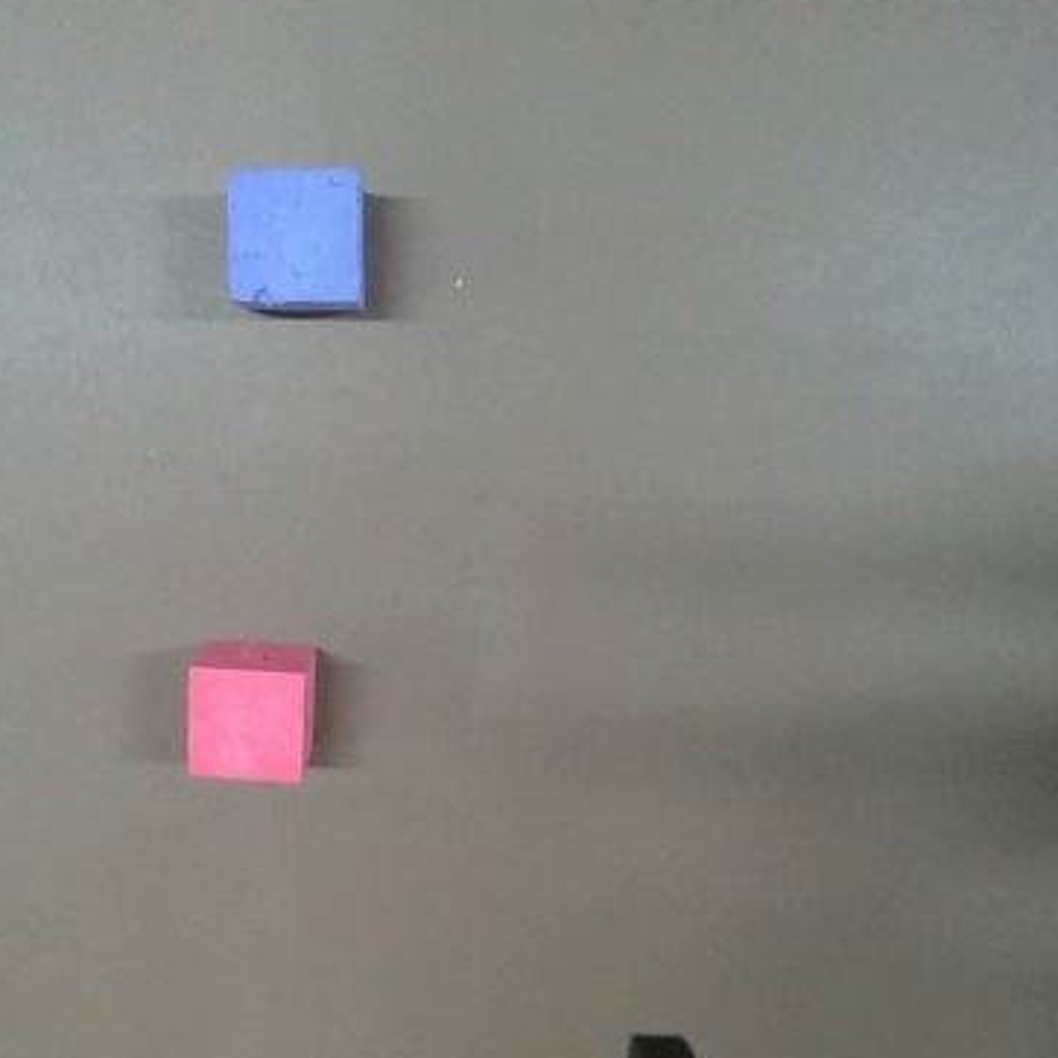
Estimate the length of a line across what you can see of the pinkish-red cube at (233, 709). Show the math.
True size ≈ 6.3 cm
Opposite edges: (187, 706), (310, 715)
Size in the image = √((310 − 187)² + (715 − 706)²) = 123 px
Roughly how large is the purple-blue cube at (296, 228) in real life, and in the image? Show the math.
True size ≈ 6.3 cm
Opposite edges: (296, 168), (296, 311)
Size in the image = 311 − 168 = 143 px
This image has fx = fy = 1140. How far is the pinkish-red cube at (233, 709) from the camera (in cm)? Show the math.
Depth = focal length × true size / size in the image = 1140 × 6.3 / 123 = 58.4 cm
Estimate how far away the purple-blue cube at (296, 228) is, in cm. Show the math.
Depth = focal length × true size / size in the image = 1140 × 6.3 / 143 = 50.2 cm
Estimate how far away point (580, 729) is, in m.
0.63
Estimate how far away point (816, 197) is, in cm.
56.4
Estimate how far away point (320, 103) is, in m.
0.56
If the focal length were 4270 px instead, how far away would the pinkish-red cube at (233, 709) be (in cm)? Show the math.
Depth = focal length × true size / size in the image = 4270 × 6.3 / 123 = 218.7 cm
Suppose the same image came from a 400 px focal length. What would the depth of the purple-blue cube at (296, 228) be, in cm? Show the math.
Depth = focal length × true size / size in the image = 400 × 6.3 / 143 = 17.6 cm
